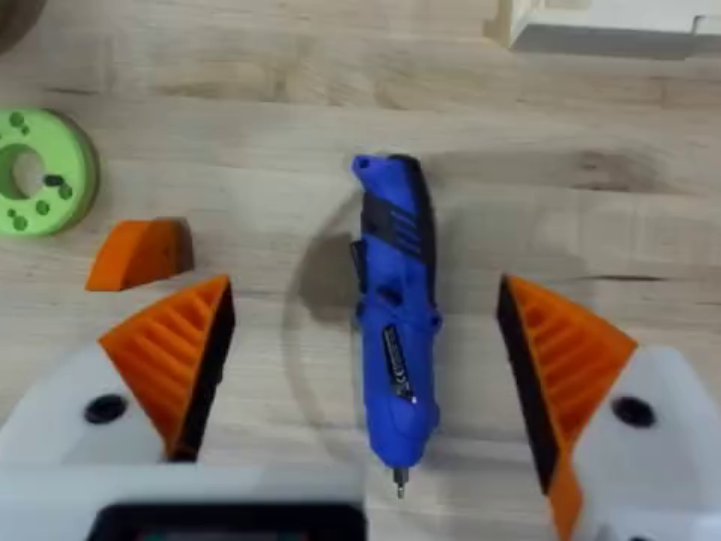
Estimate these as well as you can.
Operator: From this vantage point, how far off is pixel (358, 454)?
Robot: 394 millimeters
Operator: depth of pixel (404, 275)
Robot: 343 millimeters
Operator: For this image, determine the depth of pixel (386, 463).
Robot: 353 millimeters
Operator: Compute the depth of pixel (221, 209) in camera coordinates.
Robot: 382 millimeters
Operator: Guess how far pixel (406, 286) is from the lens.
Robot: 343 millimeters
